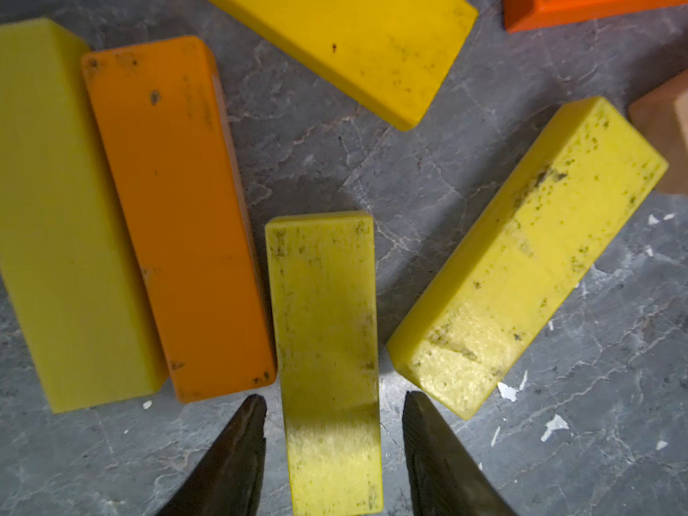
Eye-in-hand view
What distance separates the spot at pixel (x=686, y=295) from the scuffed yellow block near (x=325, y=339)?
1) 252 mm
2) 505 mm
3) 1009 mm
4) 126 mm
4)
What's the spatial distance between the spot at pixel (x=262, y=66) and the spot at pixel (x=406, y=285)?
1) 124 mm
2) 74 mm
2)
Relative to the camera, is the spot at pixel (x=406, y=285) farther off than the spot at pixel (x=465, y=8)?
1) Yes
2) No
1)
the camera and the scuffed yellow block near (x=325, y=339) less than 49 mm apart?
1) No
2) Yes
1)
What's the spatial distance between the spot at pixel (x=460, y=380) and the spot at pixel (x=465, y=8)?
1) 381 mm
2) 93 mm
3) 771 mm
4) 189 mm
2)
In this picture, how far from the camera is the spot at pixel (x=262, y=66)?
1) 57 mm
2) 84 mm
2)
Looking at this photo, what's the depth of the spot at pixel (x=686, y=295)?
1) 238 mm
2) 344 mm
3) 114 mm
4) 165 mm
3)
